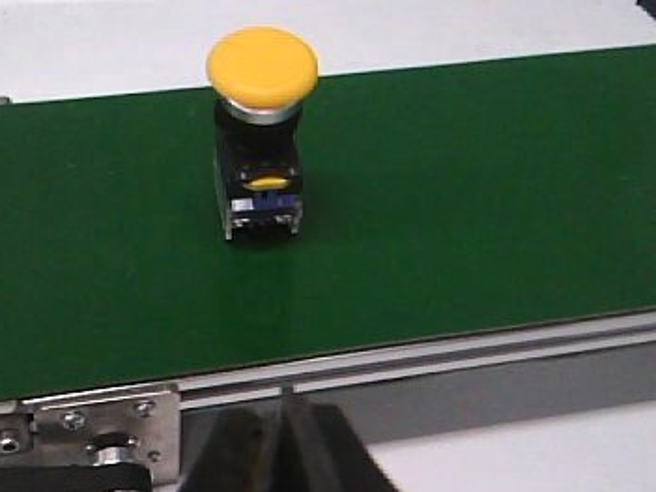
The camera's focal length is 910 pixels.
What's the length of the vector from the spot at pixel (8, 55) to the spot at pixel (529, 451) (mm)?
355 millimetres

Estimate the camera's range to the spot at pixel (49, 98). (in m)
0.499 metres

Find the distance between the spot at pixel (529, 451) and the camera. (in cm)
38.9 centimetres

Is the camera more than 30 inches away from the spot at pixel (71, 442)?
no

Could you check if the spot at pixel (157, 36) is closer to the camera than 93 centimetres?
yes

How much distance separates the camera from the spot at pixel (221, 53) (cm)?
30.6 centimetres

